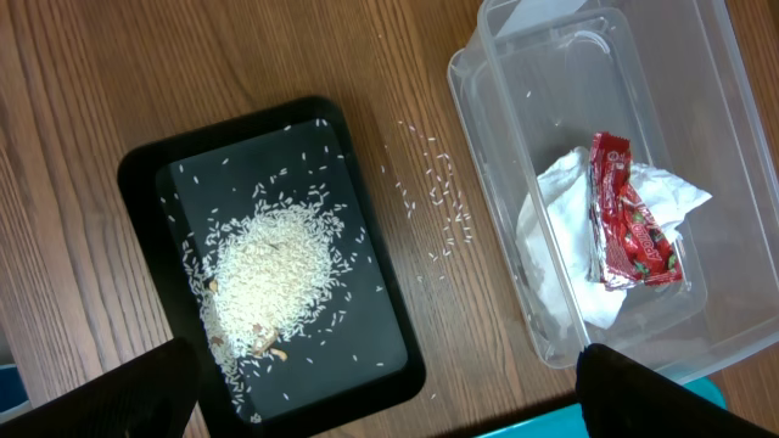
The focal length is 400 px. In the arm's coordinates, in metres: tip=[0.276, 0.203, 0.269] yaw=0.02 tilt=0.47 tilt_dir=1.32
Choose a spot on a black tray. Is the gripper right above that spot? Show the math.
Black tray: at (314, 396)
Going straight down, the gripper lands at: (349, 254)
Gap right in the image ~ -0.031 m
Gap up in the image ~ -0.132 m
Image right, in the arm's axes = (cos(yaw), sin(yaw)) = (cos(0.02), sin(0.02)) = (1.000, 0.020)
Image up, in the arm's axes = (-sin(yaw), cos(yaw)) = (-0.020, 1.000)
Move = gap right * image right + gap up * image up = -0.031 * (1.000, 0.020) + (-0.132) * (-0.020, 1.000) = (-0.028, -0.133) m
New position = tip + move = (0.276, 0.203) + (-0.028, -0.133) = (0.248, 0.070) m
Length of the move = sqrt((-0.028)**2 + (-0.133)**2) = 0.136 m
Lined up (within 0.02 m)? 0.136 >= 0.02, so no
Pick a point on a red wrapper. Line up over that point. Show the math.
Red wrapper: at (634, 257)
Going straight down, the gripper lands at: (349, 254)
Gap right in the image ~ 0.237 m
Gap up in the image ~ 0.004 m
Image right, in the arm's axes = (cos(yaw), sin(yaw)) = (cos(0.02), sin(0.02)) = (1.000, 0.020)
Image up, in the arm's axes = (-sin(yaw), cos(yaw)) = (-0.020, 1.000)
Move = gap right * image right + gap up * image up = 0.237 * (1.000, 0.020) + 0.004 * (-0.020, 1.000) = (0.237, 0.009) m
New position = tip + move = (0.276, 0.203) + (0.237, 0.009) = (0.513, 0.212) m
Length of the move = sqrt(0.237**2 + 0.009**2) = 0.237 m
Already lined up (within 0.02 m)? 0.237 >= 0.02, so no
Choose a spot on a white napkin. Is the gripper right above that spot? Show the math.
White napkin: at (670, 195)
Going straight down, the gripper lands at: (349, 254)
Gap right in the image ~ 0.276 m
Gap up in the image ~ 0.057 m
Image right, in the arm's axes = (cos(yaw), sin(yaw)) = (cos(0.02), sin(0.02)) = (1.000, 0.020)
Image up, in the arm's axes = (-sin(yaw), cos(yaw)) = (-0.020, 1.000)
Move = gap right * image right + gap up * image up = 0.276 * (1.000, 0.020) + 0.057 * (-0.020, 1.000) = (0.275, 0.063) m
New position = tip + move = (0.276, 0.203) + (0.275, 0.063) = (0.551, 0.266) m
Length of the move = sqrt(0.275**2 + 0.063**2) = 0.282 m
Lined up (within 0.02 m)? 0.282 >= 0.02, so no
